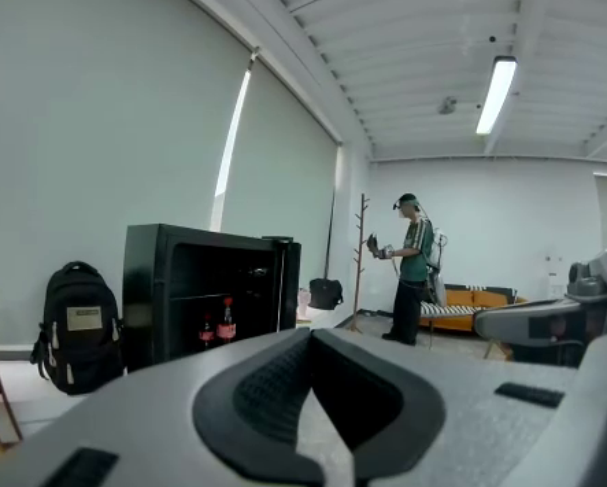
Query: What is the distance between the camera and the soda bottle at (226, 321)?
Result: 0.66 metres
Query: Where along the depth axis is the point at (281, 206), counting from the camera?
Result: 1.78 metres
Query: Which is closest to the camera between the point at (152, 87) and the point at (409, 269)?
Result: the point at (152, 87)
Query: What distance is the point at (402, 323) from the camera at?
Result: 1.93 metres
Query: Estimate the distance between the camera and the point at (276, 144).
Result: 1.63 metres
